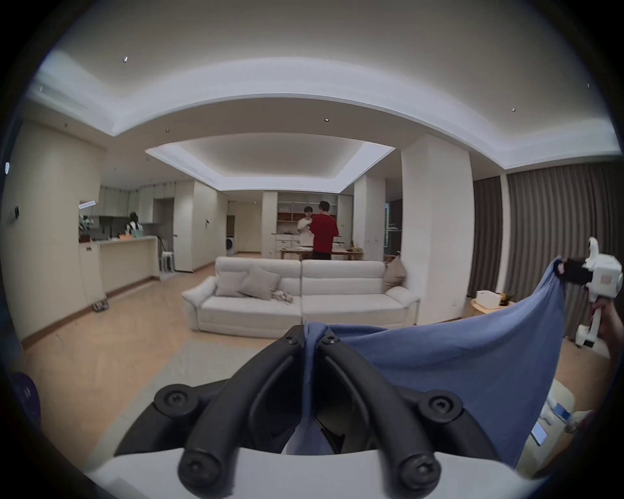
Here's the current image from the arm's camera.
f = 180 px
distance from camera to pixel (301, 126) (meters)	1.83
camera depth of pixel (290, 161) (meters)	3.74
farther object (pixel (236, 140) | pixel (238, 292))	pixel (236, 140)
